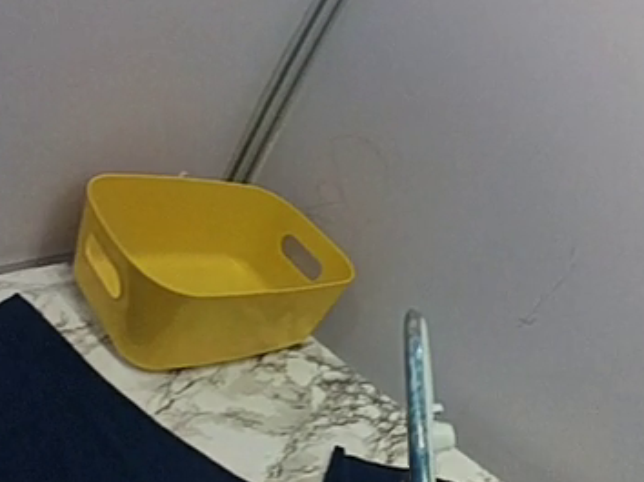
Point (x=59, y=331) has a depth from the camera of 583 millimeters.
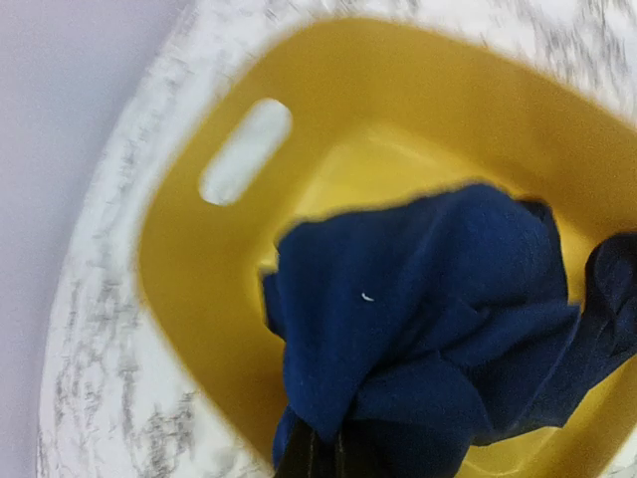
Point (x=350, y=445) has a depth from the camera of 69 millimeters.
